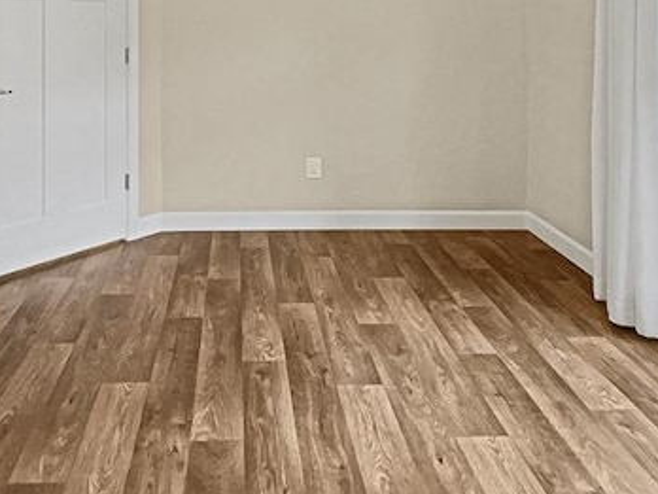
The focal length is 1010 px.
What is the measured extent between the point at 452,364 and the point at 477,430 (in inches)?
25.3

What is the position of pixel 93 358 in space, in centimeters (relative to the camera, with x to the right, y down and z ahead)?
(-87, 41, 367)

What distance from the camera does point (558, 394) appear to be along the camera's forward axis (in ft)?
11.1

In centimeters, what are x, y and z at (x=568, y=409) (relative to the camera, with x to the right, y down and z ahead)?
(75, 51, 324)

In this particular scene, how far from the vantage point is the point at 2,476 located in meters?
2.64

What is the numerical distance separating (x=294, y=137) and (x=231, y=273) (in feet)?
4.82

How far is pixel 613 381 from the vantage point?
3521 millimetres

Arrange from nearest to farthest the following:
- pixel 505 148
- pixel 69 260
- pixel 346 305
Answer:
pixel 346 305 < pixel 69 260 < pixel 505 148

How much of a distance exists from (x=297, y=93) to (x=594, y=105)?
224 centimetres

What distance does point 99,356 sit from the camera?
3689 millimetres

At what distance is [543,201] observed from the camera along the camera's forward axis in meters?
6.09

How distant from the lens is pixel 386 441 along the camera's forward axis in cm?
293

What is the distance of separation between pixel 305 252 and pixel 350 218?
805mm

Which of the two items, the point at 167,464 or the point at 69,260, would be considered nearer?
the point at 167,464

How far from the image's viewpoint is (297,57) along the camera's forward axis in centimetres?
621

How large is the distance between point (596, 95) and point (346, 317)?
1433 mm

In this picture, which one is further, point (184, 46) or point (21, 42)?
point (184, 46)

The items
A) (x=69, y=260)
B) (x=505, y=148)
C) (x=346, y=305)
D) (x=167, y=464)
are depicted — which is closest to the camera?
(x=167, y=464)

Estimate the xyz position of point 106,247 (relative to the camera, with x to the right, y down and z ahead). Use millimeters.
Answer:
(-1264, -1, 5669)

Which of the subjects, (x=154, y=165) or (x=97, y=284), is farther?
(x=154, y=165)

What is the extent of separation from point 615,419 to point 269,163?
3.52 metres

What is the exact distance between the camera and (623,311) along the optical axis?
417 centimetres

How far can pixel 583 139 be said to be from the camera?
5.38 m
